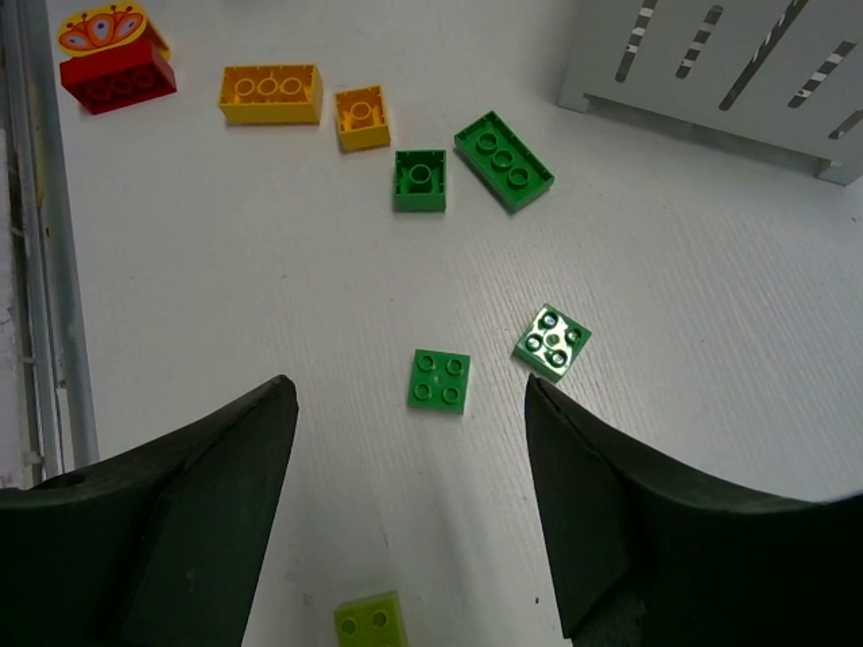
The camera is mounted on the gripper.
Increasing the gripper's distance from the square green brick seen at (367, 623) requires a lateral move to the right.
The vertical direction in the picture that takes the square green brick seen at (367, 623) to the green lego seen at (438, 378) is up.
